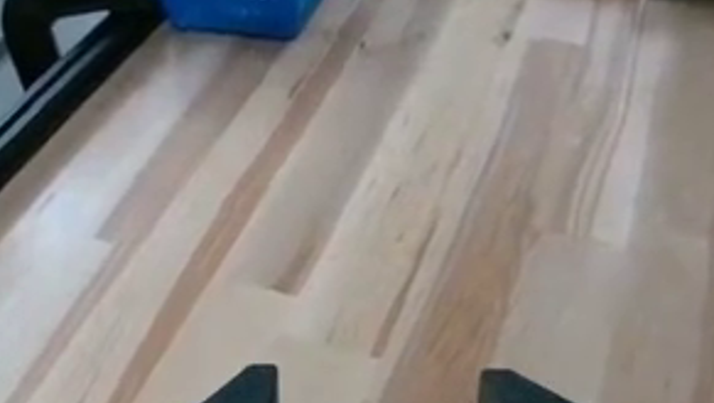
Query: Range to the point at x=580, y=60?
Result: The depth is 0.497 m.
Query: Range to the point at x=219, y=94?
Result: The depth is 0.487 m.
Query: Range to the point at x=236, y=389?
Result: The depth is 0.094 m.
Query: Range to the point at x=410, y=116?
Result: The depth is 0.461 m.
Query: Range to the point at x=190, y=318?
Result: The depth is 0.353 m.
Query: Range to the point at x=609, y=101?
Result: The depth is 0.465 m.
